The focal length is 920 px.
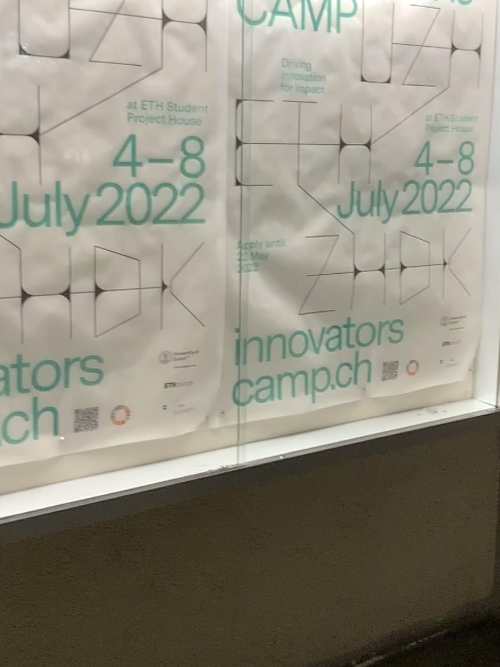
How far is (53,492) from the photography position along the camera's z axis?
205 centimetres

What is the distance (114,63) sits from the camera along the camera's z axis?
199cm

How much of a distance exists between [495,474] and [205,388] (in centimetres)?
118

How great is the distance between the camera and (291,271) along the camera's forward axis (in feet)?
7.70

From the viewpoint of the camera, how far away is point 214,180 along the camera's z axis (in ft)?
7.12

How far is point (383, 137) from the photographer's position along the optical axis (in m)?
2.41

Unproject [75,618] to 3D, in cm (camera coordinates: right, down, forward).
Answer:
(-41, 67, 223)

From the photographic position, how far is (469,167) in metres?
2.60

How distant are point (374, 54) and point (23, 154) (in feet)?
3.17

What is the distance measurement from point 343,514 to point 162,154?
46.2 inches

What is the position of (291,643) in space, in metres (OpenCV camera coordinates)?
(0.12, 0.87, 2.63)

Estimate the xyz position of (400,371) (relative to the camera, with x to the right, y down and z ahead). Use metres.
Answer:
(0.43, 0.11, 2.61)

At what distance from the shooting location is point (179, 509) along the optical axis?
2.34 metres

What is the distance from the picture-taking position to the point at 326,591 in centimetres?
267

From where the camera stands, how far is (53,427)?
6.83 ft
